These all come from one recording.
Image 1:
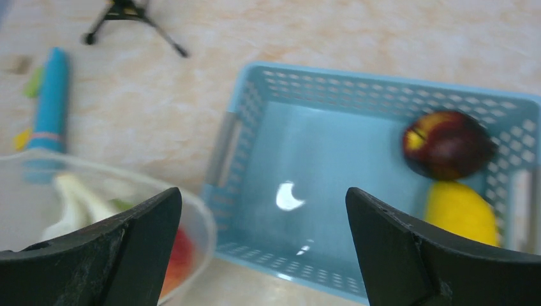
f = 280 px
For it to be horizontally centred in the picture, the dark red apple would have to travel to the left.
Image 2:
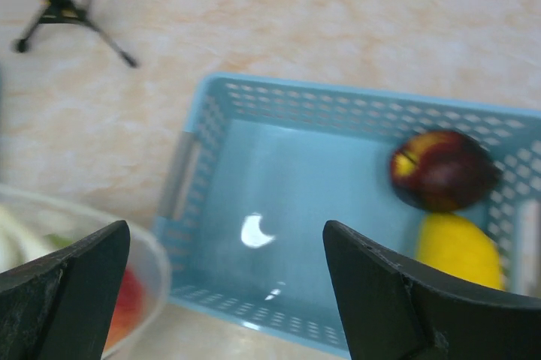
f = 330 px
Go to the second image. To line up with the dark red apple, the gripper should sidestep right.
